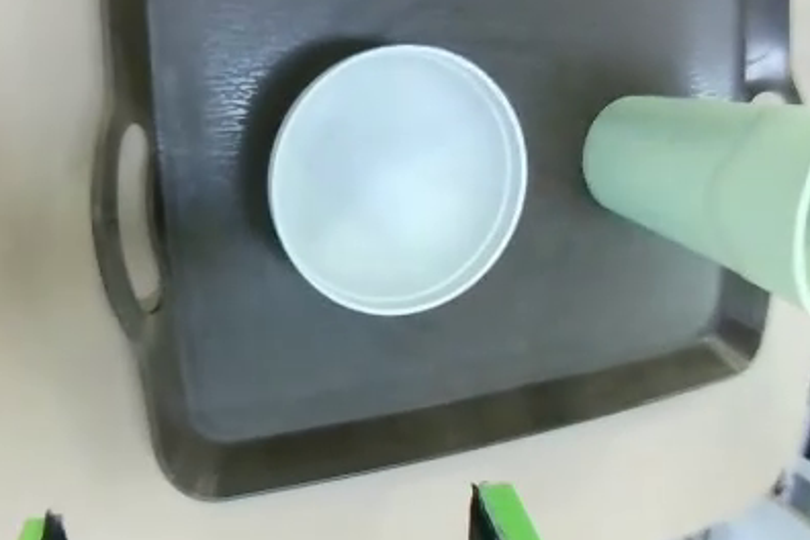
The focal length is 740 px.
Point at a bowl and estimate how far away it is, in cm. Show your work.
Position in the image: (399, 181)
Edge pixels: (397, 46), (397, 316)
Apparent span = 316 - 46 = 270 px
Physical span ~ 11.6 cm
Distance = focal length * physical span / apparent span = 740 * 11.6 / 270 = 31.8 cm
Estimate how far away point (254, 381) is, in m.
0.37
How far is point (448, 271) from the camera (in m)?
0.34
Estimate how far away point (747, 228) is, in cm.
26.4
